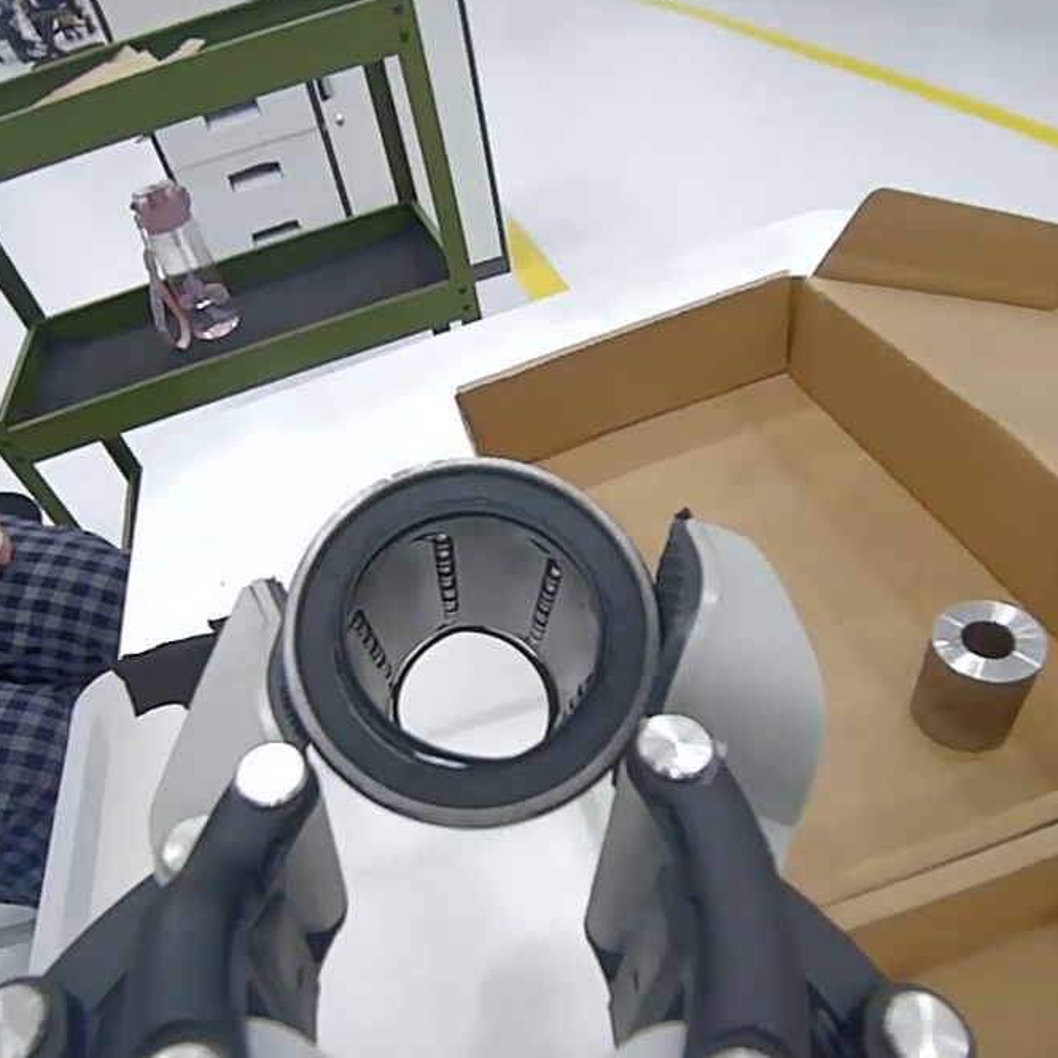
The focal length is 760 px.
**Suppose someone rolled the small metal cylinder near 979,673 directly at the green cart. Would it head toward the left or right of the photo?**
left

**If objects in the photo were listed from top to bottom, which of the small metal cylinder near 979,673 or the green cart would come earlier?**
the green cart

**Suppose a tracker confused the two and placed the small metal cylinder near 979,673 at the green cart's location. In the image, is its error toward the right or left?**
left

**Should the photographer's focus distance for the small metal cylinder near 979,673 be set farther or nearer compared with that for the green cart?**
nearer

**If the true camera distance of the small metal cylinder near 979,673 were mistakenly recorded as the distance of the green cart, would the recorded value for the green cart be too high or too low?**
too low

